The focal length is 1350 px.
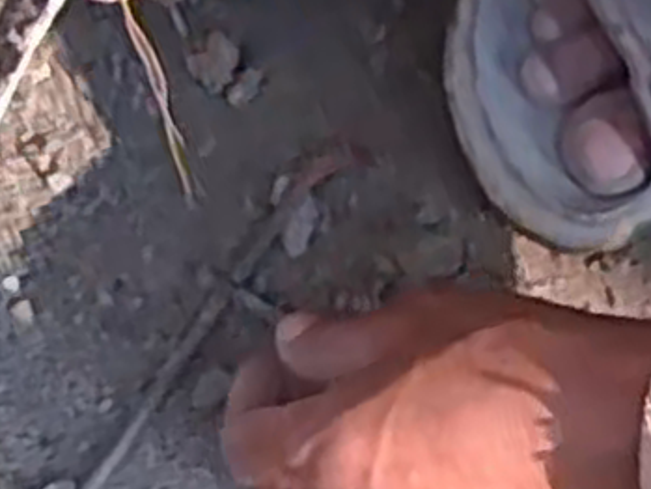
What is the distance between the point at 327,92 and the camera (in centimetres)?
45.8

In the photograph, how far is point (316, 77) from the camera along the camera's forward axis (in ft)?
1.506

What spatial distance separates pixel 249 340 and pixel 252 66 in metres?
0.095

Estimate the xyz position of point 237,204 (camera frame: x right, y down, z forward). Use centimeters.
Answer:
(-2.9, -1.3, 44.5)

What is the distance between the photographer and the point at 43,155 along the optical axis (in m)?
0.444

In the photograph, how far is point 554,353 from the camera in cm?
31.9

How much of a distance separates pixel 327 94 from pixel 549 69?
0.076 meters

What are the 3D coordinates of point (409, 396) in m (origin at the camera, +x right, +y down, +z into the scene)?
(0.020, 0.037, 0.329)

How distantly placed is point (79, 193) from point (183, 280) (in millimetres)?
46

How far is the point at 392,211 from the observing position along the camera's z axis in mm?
454

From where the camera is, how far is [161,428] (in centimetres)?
42.5

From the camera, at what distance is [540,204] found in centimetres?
41.4

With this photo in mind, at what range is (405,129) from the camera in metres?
0.457

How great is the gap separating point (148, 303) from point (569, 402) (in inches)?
6.56

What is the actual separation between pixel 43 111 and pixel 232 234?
7.5 cm

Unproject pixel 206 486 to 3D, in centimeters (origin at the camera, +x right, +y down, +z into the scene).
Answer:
(-3.8, 7.6, 42.4)

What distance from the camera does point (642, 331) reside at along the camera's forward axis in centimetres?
31.6

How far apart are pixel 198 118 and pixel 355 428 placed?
159mm
